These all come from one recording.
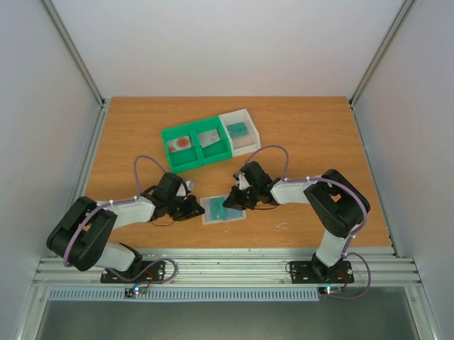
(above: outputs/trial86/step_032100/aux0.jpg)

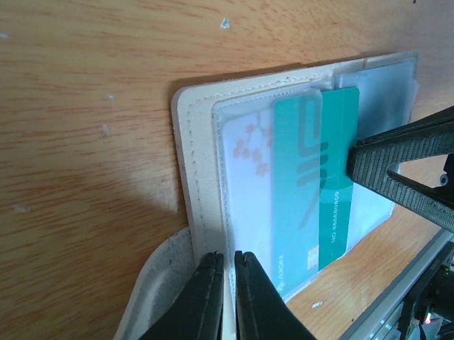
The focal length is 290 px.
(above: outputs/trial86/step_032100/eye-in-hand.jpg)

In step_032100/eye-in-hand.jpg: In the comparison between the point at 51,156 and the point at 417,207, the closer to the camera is the point at 51,156.
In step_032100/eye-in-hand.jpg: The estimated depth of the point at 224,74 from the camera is 8.5 centimeters.
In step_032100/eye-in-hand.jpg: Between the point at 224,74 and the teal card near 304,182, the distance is 5.5 centimeters.
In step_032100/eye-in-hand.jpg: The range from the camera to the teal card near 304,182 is 11.6 centimeters.
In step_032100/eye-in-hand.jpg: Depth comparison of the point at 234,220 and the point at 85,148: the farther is the point at 234,220.
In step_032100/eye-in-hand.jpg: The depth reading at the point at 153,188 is 7.9 centimeters.
